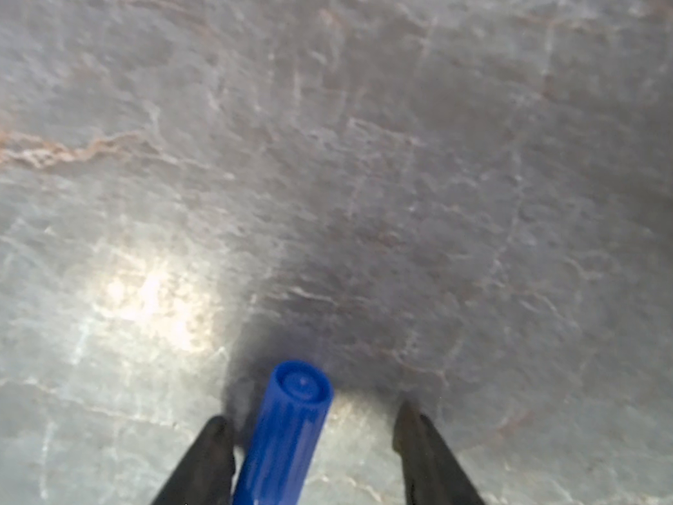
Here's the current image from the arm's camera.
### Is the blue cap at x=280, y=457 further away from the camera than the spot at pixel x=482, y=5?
Yep.

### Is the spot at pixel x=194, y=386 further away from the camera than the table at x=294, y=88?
Yep.

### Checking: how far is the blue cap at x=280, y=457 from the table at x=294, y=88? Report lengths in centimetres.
Just about 6.8 centimetres.

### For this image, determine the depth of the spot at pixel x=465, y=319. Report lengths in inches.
I'd say 3.7 inches.

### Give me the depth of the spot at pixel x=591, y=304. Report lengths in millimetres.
It's about 91 millimetres away.

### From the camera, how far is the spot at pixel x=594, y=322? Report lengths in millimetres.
Maybe 93 millimetres.

